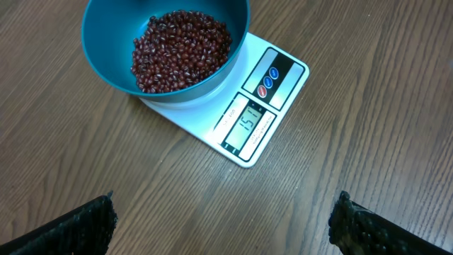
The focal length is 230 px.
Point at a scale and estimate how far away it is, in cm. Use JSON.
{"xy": [231, 117], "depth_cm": 27.7}
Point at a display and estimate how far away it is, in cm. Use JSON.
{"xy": [243, 128], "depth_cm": 27.4}
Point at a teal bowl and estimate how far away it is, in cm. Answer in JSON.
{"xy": [115, 18], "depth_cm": 26.1}
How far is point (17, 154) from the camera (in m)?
0.31
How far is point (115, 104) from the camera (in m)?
0.32
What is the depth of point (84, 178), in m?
0.29
